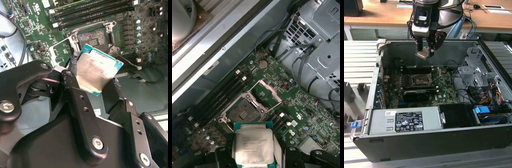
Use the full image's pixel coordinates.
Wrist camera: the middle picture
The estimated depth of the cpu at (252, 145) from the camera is 6 in.
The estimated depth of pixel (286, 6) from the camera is 11 in.
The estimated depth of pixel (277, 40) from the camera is 13 in.
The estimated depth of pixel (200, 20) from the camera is 14 in.
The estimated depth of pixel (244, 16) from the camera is 7 in.
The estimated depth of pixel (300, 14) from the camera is 10 in.
